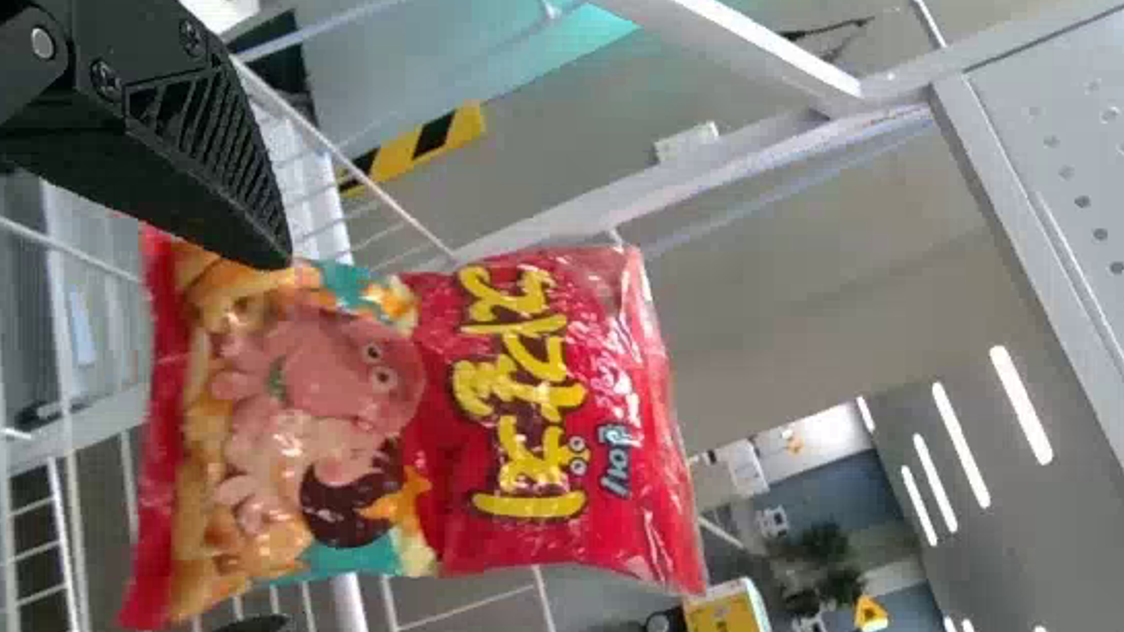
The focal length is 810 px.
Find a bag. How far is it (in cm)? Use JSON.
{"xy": [414, 420], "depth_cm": 31.9}
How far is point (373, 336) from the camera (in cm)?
31.0
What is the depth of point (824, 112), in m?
0.372
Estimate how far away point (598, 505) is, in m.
0.322
